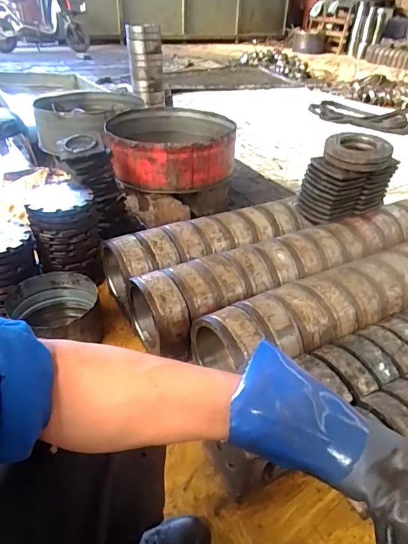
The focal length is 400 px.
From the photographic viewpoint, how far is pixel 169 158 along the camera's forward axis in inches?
57.08

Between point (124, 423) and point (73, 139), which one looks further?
point (73, 139)

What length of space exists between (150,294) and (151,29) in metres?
1.523

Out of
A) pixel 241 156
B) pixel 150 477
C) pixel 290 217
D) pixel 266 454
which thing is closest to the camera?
pixel 266 454

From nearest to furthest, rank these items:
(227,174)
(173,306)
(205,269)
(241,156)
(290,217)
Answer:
(173,306), (205,269), (290,217), (227,174), (241,156)

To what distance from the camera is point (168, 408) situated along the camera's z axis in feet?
1.137

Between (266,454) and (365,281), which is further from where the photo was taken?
(365,281)

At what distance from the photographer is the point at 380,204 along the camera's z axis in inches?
54.98

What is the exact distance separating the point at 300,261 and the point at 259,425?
90.5 centimetres

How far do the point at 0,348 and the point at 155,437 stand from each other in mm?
153

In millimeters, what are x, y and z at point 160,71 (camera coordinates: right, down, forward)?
(-213, -981, 2058)

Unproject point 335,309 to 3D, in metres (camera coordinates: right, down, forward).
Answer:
(0.332, 0.096, 0.988)

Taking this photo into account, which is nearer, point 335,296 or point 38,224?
point 335,296

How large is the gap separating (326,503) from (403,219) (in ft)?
3.199

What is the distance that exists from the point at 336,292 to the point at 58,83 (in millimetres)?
2275

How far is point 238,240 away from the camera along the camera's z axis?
1.321 meters

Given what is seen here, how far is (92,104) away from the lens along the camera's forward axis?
76.65 inches

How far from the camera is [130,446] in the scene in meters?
0.356

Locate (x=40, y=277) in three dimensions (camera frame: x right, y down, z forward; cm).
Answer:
(-47.2, 1.8, 116.2)

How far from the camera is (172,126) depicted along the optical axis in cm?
177.6

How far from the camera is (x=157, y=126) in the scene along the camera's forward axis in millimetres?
1762

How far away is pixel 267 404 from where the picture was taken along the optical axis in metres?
0.326

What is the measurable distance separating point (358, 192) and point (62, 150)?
3.163 feet
